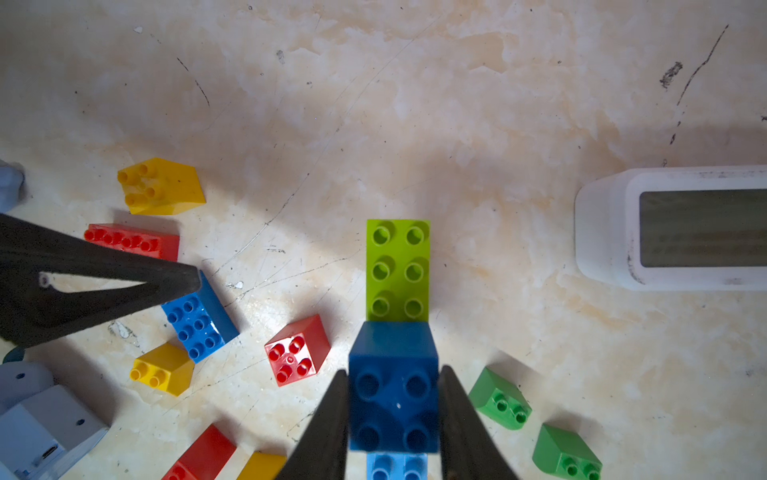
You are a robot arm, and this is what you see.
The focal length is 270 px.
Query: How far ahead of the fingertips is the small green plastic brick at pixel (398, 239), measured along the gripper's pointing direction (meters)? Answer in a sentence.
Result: The remaining forward travel before the fingers are even with the small green plastic brick at pixel (398, 239) is 0.054 meters.
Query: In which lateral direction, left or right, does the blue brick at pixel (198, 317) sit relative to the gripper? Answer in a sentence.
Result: The blue brick at pixel (198, 317) lies to the gripper's left.
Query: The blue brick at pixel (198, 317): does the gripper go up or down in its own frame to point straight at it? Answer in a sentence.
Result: In the gripper's frame, the vertical direction toward the blue brick at pixel (198, 317) is down.
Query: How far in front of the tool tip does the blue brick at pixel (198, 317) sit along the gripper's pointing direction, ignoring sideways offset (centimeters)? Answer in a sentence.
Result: Counting only the direction the gripper points, the blue brick at pixel (198, 317) is ahead of the jaw tips by 10.5 centimeters.
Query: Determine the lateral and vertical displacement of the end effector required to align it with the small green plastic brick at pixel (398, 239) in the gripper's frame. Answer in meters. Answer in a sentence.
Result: To line the gripper up with the small green plastic brick at pixel (398, 239) in its own frame, it should move 0.005 meters to the right and 0.028 meters up.
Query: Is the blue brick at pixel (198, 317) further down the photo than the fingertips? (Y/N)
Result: N.
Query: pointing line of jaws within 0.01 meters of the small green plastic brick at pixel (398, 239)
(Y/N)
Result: N
